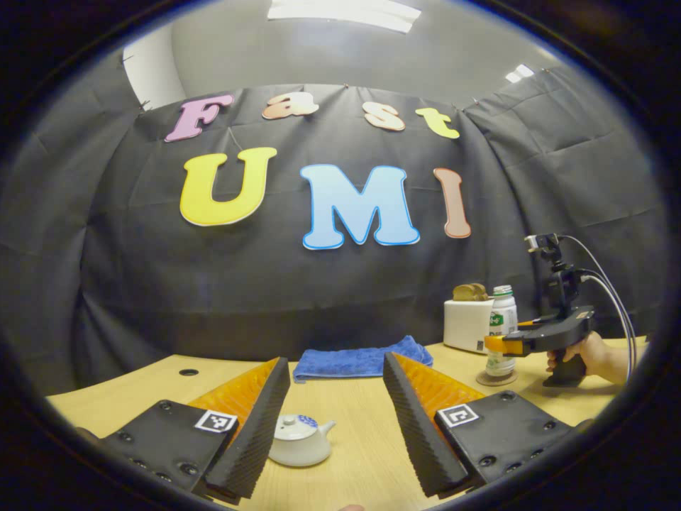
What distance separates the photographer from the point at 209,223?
0.645 metres

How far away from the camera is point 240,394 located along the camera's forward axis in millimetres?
84

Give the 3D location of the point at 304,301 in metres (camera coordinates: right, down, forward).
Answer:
(-0.106, 0.155, 0.655)

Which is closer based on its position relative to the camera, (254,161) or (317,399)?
(317,399)

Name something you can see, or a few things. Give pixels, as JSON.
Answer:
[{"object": "small white teapot", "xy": [300, 442]}]

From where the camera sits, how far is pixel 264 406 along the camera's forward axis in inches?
3.02

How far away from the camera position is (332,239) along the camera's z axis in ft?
2.315

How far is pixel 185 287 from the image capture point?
589mm

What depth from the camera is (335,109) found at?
0.865m

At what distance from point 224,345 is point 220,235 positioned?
405mm

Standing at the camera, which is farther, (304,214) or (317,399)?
(304,214)

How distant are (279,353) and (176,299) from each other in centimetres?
39.0

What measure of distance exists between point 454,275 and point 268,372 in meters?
0.808

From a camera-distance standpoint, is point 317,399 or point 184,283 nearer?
point 317,399

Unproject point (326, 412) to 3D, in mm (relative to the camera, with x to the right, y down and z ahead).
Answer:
(-21, 334, 328)

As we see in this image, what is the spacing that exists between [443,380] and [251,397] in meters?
0.098

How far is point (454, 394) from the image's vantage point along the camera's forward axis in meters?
0.077

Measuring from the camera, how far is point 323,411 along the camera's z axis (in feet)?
1.095
